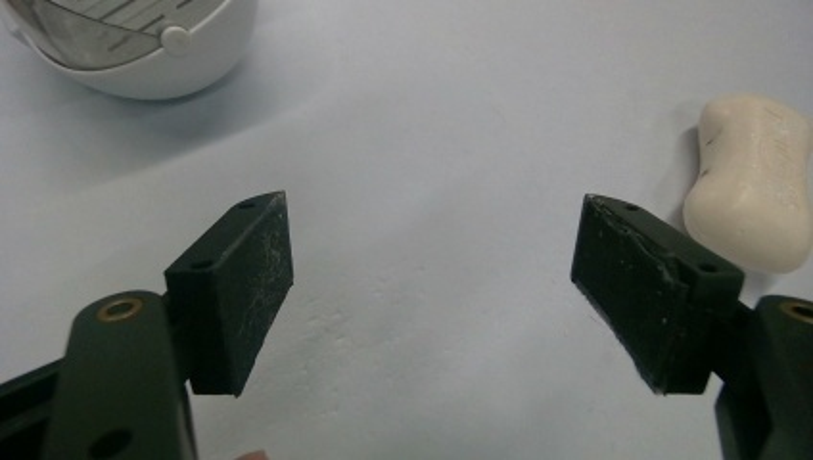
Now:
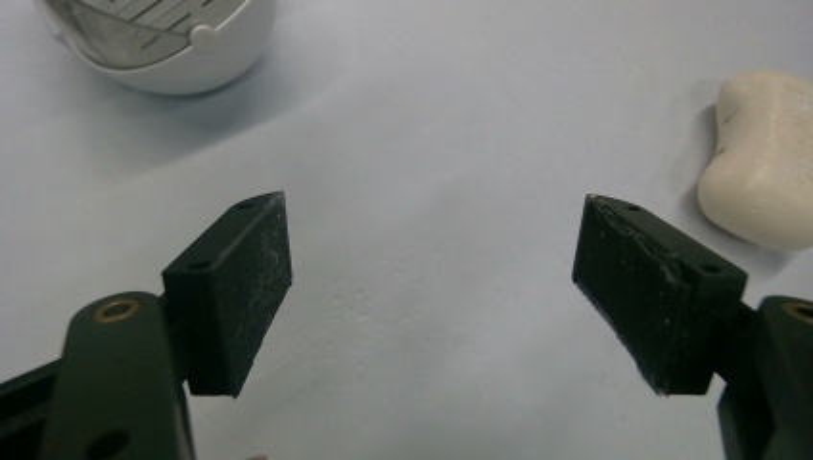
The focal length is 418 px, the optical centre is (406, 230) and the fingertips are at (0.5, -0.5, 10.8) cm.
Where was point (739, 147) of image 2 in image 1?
[722, 169]
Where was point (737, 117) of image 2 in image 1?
[719, 140]
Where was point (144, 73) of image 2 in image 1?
[110, 75]
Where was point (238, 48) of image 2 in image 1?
[214, 53]
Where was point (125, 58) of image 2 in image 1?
[90, 59]
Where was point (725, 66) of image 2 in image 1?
[707, 88]
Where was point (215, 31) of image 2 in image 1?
[189, 33]
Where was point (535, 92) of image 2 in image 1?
[522, 108]
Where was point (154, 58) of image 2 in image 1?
[122, 59]
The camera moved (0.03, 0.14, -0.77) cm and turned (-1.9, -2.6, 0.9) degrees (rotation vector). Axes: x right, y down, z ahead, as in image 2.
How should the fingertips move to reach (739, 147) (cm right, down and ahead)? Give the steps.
Same point in image 1: (722, 169)
Lens distortion: small
With the camera's turn undone = (722, 169) rotated by (1.9, 2.6, -0.9) degrees = (754, 147)
Parallax in x = 754 - 739 = 15 px
Pixels from centre = 754 - 406 = 348 px
Depth = (focal length * move right - pixels from centre * move ahead) / parallax = (418 * 0.03 - 348 * (-0.77)) / 15 = (12.54 - (-267.96)) / 15 = 280.5 / 15 = 18.7 cm
Right of the camera: about 15.1 cm
Down from the camera: about -3.8 cm
From the fingertips = (right, down, depth) - fingertips = (15.1, -3.8, 18.7) - (0.5, -0.5, 10.8) = (14.6, -3.3, 7.9) cm
Would closing now pinch that exact spot? no
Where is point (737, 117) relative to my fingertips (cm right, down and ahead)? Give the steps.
Same point in image 1: (719, 140)
Lens distortion: small
With the camera's turn undone = (719, 140) rotated by (1.9, 2.6, -0.9) degrees = (751, 117)
Parallax in x = 751 - 737 = 14 px
Pixels from centre = 751 - 406 = 345 px
Depth = (focal length * move right - pixels from centre * move ahead) / parallax = (418 * 0.03 - 345 * (-0.77)) / 14 = (12.54 - (-265.65)) / 14 = 278.19 / 14 = 19.9 cm
Right of the camera = (x - centre x) * depth / focal length = (737 - 406) * 19.9 / 418 = 15.8 cm
Down from the camera = (y - centre y) * depth / focal length = (117 - 230) * 19.9 / 418 = -5.4 cm
From the fingertips = (right, down, depth) - fingertips = (15.8, -5.4, 19.9) - (0.5, -0.5, 10.8) = (15.3, -4.9, 9.1) cm
Would closing now pinch that exact spot? no
